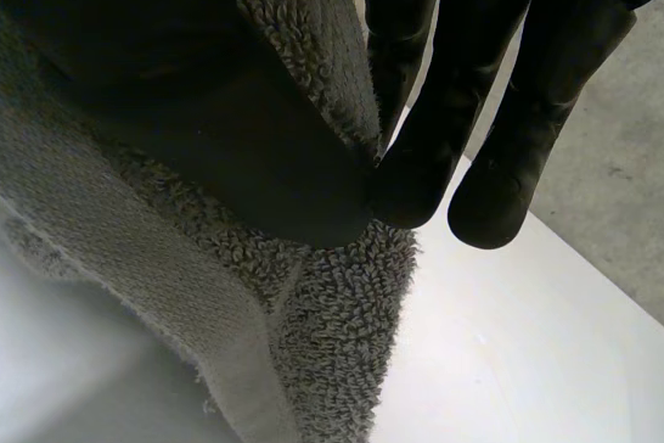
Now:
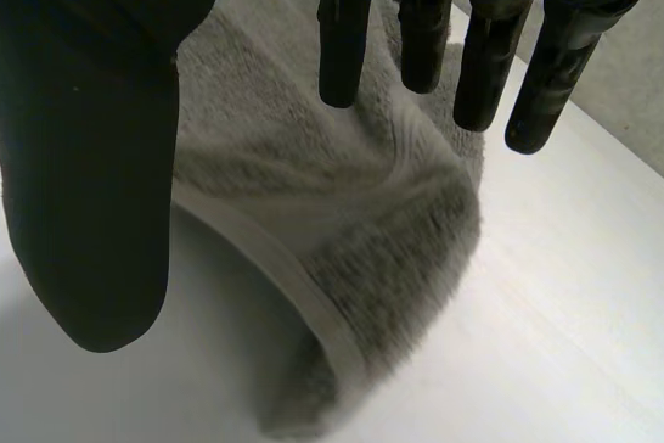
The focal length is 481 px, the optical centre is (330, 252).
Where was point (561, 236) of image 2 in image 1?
[435, 389]
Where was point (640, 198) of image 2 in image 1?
[553, 303]
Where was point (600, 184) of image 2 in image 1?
[506, 296]
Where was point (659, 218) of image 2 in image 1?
[572, 324]
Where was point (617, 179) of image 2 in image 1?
[531, 282]
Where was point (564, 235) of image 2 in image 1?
[441, 386]
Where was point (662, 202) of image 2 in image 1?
[580, 300]
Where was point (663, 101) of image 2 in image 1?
[586, 189]
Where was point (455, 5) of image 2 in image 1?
hidden
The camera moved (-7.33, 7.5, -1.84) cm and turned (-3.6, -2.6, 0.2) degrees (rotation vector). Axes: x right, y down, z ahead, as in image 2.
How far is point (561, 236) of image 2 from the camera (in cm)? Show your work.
Same point in image 1: (435, 389)
Lens distortion: small
With the camera's turn undone = (435, 389) rotated by (3.6, 2.6, -0.2) degrees = (457, 358)
Shift in y = 358 - 236 = 122 px
Pixels from centre = 358 - 252 = 106 px
Depth = (focal length * move down - pixels from centre * move ahead) / shift = (481 * 7.5 - 106 * (-1.84)) / 122 = (3607.5 - (-195.04)) / 122 = 3802.54 / 122 = 31.2 cm
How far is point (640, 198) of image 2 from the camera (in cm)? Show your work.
Same point in image 1: (553, 303)
Lens distortion: small
With the camera's turn undone = (553, 303) rotated by (3.6, 2.6, -0.2) degrees = (579, 273)
Shift in y = 273 - 198 = 75 px
Pixels from centre = 273 - 252 = 21 px
Depth = (focal length * move down - pixels from centre * move ahead) / shift = (481 * 7.5 - 21 * (-1.84)) / 75 = (3607.5 - (-38.64)) / 75 = 3646.14 / 75 = 48.6 cm
